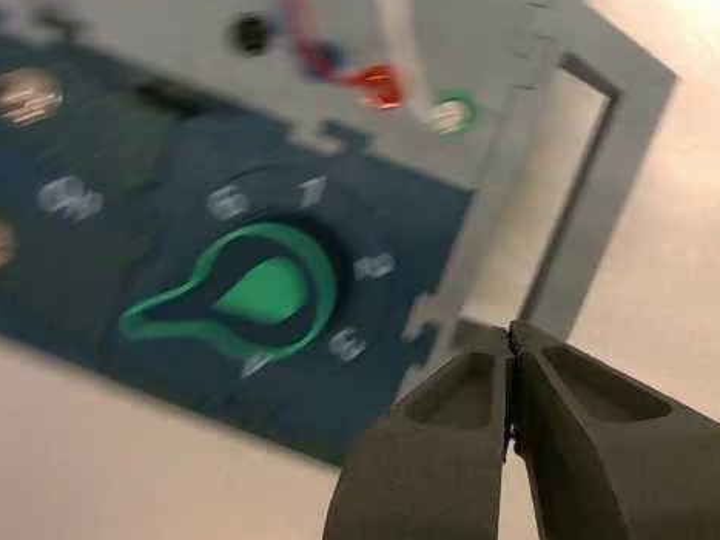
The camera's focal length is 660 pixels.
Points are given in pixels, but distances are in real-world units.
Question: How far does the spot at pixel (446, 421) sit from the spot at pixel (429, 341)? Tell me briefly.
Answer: 14.1 cm

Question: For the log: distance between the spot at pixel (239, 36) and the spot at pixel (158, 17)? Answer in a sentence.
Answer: It comes to 2.8 cm.

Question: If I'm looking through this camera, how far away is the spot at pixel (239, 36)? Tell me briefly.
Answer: 21.8 cm.

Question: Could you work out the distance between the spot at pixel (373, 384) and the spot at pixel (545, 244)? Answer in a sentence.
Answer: I get 7.8 cm.

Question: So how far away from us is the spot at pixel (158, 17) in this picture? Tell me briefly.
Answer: Close to 22.3 cm.

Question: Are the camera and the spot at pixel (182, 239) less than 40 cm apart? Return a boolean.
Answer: True

